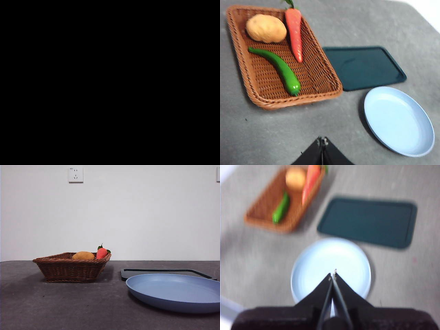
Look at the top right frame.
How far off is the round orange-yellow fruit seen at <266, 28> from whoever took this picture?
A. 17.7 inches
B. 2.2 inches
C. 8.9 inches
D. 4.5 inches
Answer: A
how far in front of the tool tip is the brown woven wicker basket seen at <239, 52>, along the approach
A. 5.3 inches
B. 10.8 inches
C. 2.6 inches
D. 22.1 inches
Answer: B
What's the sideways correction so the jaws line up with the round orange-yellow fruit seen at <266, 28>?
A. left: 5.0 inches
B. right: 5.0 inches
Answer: A
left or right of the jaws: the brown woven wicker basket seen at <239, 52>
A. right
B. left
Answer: B
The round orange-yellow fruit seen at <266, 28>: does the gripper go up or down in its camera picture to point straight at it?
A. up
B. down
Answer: A
